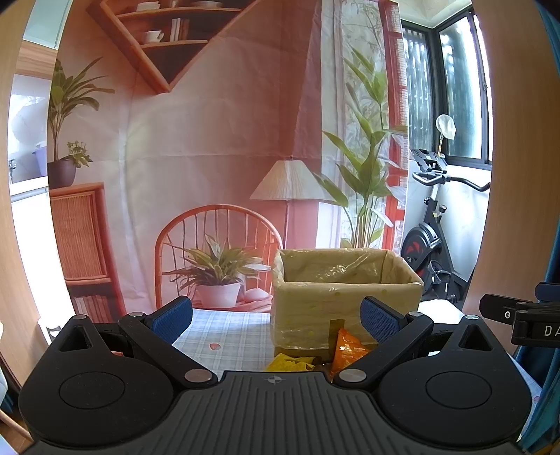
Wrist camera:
The photo places the yellow bag at (289, 364) at a depth of forty-one centimetres.
Relative to the camera, the orange bag at (347, 350) sits at a depth of forty-two centimetres.
The camera is separated from the checked tablecloth at (231, 336) by sixty-three centimetres.
Taking depth into account, the yellow bag at (289, 364) and the plastic-lined cardboard box at (345, 294) are sixteen centimetres apart.
